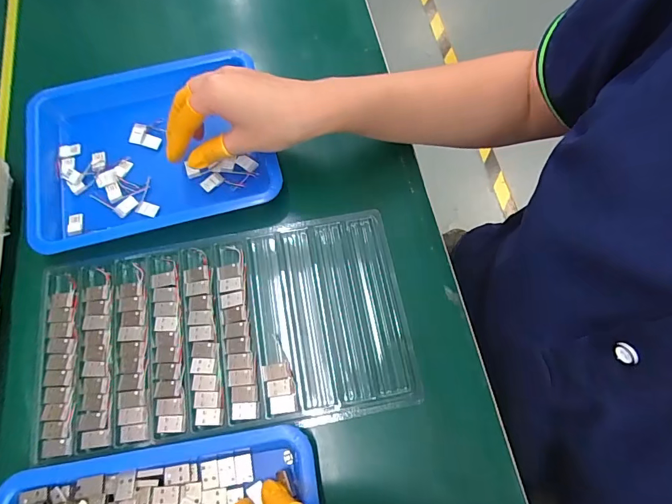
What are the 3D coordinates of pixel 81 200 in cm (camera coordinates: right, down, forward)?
(-23.3, -4.7, 37.3)

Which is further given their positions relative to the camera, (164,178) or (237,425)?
(164,178)

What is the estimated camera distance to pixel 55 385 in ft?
1.035

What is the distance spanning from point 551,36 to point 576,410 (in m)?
0.262

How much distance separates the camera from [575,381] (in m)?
0.219

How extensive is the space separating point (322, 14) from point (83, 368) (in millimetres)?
418

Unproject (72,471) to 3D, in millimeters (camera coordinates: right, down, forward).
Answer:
(-181, 151, 280)

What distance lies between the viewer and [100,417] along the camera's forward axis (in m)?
0.307

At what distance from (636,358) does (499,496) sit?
0.153m

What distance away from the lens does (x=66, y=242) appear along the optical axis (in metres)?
0.340

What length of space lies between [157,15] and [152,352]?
43.5cm

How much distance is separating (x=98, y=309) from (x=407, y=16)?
5.489ft

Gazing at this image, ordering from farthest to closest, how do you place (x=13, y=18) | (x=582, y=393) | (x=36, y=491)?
(x=13, y=18), (x=36, y=491), (x=582, y=393)

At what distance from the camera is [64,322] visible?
1.093 ft

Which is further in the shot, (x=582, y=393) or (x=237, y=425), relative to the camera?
(x=237, y=425)

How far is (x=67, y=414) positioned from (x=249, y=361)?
5.53 inches

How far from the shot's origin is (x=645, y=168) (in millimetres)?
191

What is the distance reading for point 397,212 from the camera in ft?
1.234

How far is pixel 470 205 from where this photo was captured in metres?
1.230

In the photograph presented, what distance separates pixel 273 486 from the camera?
28.0cm

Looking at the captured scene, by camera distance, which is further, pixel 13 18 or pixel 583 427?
pixel 13 18

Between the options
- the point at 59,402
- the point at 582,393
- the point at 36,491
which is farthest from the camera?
the point at 59,402

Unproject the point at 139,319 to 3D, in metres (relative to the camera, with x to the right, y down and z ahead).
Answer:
(-0.160, 0.055, 0.332)
